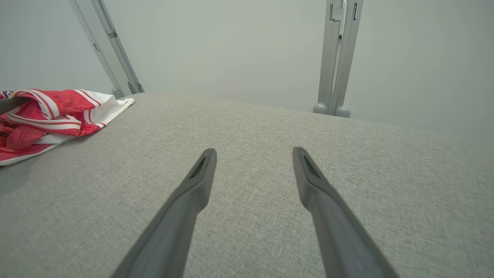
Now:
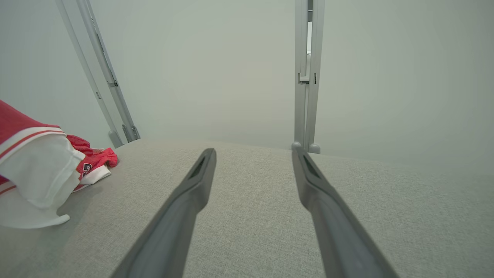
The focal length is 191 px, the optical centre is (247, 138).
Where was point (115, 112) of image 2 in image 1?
[117, 67]
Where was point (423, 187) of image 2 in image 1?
out of view
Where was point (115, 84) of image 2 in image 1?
[114, 34]
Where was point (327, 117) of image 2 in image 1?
[365, 70]
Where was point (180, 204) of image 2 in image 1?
on the gripper
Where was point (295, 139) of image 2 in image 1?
[319, 100]
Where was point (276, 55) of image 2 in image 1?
out of view
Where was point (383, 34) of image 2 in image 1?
out of view
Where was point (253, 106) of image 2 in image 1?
[268, 56]
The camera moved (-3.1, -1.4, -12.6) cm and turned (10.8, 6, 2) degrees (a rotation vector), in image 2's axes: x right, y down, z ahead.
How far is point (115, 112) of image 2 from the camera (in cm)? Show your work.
In image 1: (117, 67)
Lens distortion: small
With the camera's turn undone = (117, 67) rotated by (-10.8, -6, -2) degrees = (91, 107)
Disparity in x = 91 - 115 = -24 px
Pixels from centre = 91 - 247 = -156 px
Depth = (focal length * move right - pixels from centre * move ahead) / disparity = (191 * (-3.1) - (-156) * (-12.6)) / (-24) = (-592.1 - 1965.6) / (-24) = -2557.7 / (-24) = 106.6 cm
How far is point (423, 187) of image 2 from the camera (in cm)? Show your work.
In image 1: out of view, so can't triangulate
Estimated depth ~ 31.3 cm
